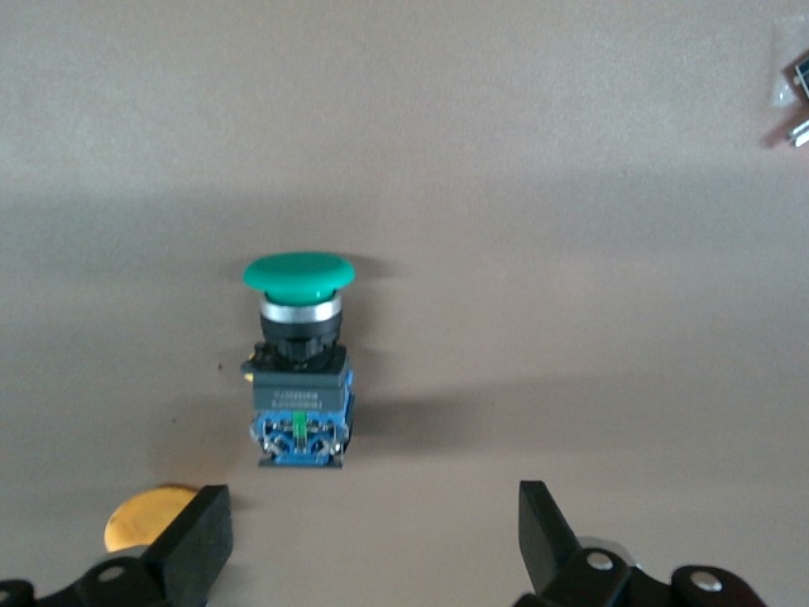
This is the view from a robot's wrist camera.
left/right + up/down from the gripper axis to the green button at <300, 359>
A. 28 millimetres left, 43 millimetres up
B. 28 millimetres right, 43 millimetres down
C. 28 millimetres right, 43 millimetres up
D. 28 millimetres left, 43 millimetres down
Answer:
A
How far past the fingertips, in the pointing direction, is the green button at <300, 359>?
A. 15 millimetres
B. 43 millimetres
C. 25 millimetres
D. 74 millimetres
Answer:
A
